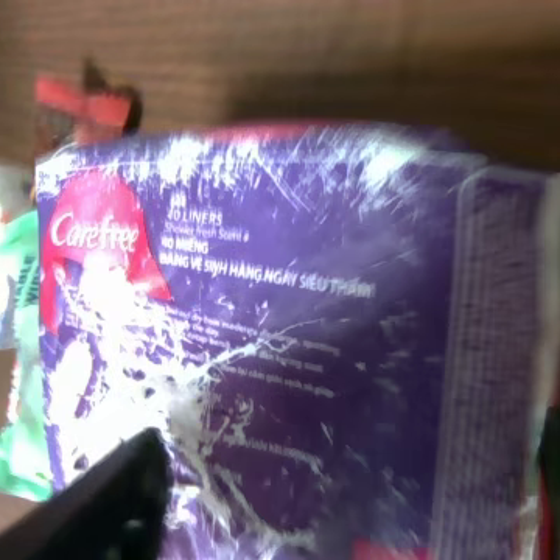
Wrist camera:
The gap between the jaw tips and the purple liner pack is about 3.9 centimeters.
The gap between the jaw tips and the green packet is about 14.3 centimeters.
